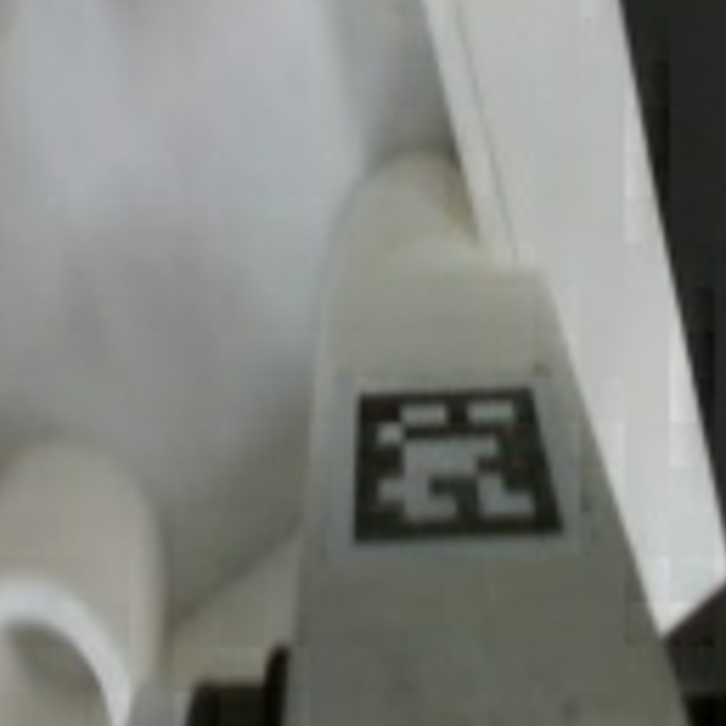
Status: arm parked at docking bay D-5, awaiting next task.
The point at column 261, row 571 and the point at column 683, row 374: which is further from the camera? The point at column 261, row 571
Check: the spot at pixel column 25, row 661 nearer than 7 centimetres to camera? No
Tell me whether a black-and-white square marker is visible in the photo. Yes, a black-and-white square marker is visible.
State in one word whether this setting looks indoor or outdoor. Indoor
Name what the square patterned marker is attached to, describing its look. A pale grey, tapered part
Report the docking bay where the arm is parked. The arm is parked at docking bay D-5.
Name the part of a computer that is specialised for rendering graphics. The GPU (graphics processing unit)
